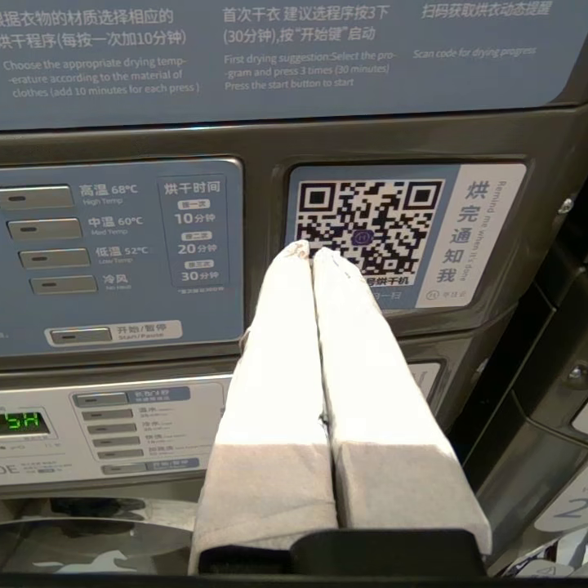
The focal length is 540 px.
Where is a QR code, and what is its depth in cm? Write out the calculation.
Position in the image: (364, 217)
Endpoints: (296, 232), (430, 232)
Apparent size = 430 - 296 = 134 px
Actual size ≈ 6.0 cm
Depth = focal length · actual size / apparent size = 540 · 6.0 / 134 = 24.2 cm
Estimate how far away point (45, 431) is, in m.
0.309
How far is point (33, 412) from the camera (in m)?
0.295
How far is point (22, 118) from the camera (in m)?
0.177
